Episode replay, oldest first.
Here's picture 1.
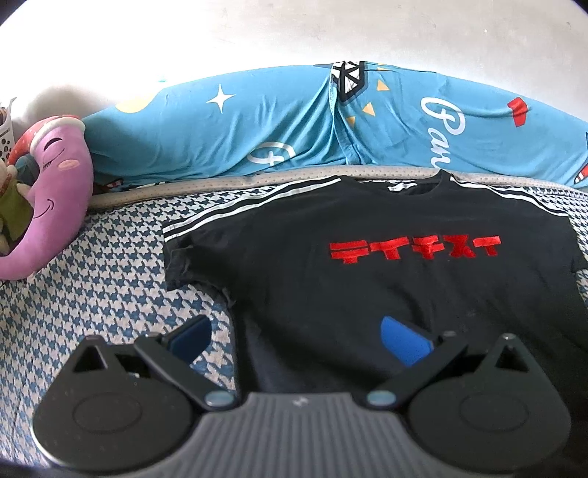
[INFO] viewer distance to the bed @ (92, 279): 29.5 centimeters.
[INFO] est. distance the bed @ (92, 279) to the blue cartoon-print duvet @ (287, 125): 36.6 centimeters.
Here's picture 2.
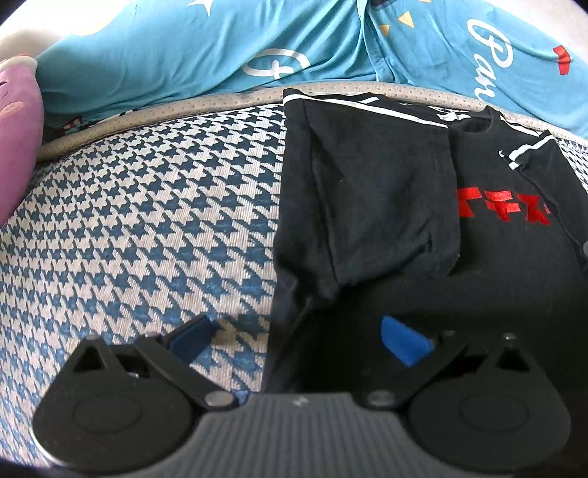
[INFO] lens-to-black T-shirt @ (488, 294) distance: 14.6 centimeters.
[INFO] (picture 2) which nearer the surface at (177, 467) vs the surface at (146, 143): The surface at (177, 467).
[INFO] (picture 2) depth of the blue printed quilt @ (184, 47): 23.9 centimeters.
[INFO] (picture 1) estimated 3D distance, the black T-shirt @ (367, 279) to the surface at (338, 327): 6.1 centimeters.
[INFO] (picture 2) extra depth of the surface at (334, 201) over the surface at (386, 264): 2.3 centimeters.
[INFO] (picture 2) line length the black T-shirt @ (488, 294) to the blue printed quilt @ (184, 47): 39.1 centimeters.
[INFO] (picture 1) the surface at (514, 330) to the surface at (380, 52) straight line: 47.8 centimeters.
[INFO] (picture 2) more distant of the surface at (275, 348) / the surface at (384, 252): The surface at (384, 252).
